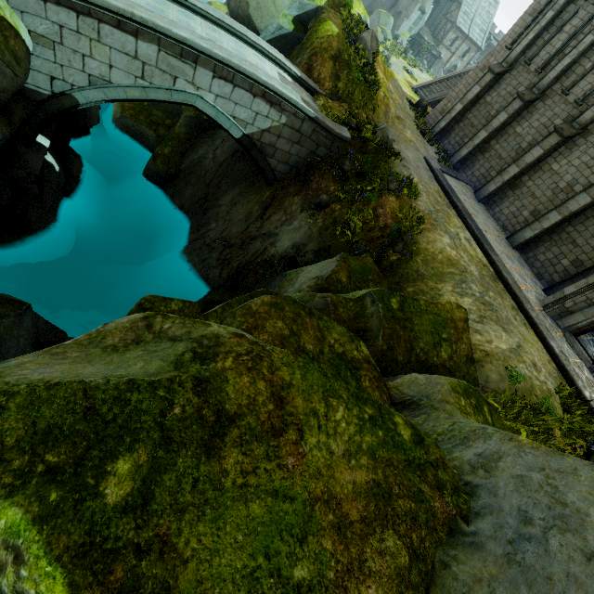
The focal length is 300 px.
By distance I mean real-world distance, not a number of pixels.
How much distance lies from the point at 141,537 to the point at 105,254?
53.8ft

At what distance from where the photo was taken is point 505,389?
7.78m

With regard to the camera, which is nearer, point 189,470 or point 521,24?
point 189,470

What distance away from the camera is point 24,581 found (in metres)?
1.76

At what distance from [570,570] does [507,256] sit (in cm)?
1452

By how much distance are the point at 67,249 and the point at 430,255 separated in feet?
51.3

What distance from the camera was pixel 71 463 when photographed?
6.88 feet

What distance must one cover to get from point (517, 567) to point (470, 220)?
14.1m

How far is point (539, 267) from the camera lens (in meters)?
14.6

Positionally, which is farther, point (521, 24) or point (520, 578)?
point (521, 24)

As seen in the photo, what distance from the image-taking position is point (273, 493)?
2479 millimetres

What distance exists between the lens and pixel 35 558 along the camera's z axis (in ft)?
5.94

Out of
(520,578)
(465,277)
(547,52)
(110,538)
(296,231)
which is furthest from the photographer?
(547,52)

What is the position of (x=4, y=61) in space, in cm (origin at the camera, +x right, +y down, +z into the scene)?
(-694, -557, 704)

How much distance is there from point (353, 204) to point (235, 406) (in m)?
11.0

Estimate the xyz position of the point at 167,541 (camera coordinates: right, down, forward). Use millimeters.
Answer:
(-891, 1684, 2045)

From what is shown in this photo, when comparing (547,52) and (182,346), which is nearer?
(182,346)

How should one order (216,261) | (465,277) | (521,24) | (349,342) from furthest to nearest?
(521,24), (216,261), (465,277), (349,342)

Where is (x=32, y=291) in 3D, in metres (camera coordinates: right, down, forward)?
(-11.46, -0.22, 12.84)

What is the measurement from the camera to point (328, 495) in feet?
8.87

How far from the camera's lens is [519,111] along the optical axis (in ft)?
52.6

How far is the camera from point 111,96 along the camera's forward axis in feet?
31.3

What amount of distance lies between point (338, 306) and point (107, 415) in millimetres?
5438
